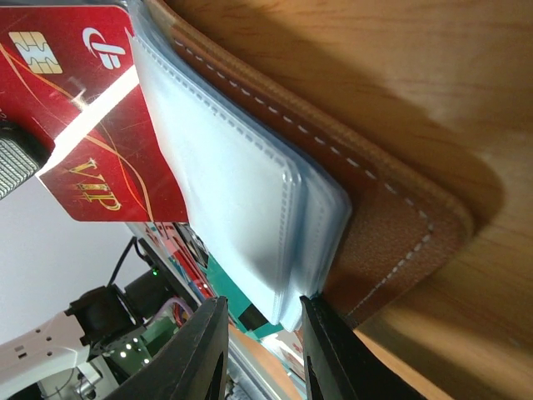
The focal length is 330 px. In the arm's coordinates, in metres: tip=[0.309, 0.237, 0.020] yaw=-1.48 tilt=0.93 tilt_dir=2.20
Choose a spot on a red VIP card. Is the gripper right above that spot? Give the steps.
Red VIP card: at (83, 108)
Going straight down, the gripper lands at: (279, 302)
Gap right in the image: about -0.070 m
Gap up in the image: about 0.038 m
Image right, in the arm's axes = (cos(yaw), sin(yaw)) = (cos(-1.48), sin(-1.48)) = (0.091, -0.996)
Image up, in the arm's axes = (-sin(yaw), cos(yaw)) = (0.996, 0.091)
Move = gap right * image right + gap up * image up = -0.070 * (0.091, -0.996) + 0.038 * (0.996, 0.091) = (0.031, 0.073) m
Goal = tip + move = (0.309, 0.237) + (0.031, 0.073) = (0.340, 0.310) m
Distance to move = sqrt(0.031^2 + 0.073^2) = 0.079 m
Lined up (within 0.02 m)? 0.079 >= 0.02, so no
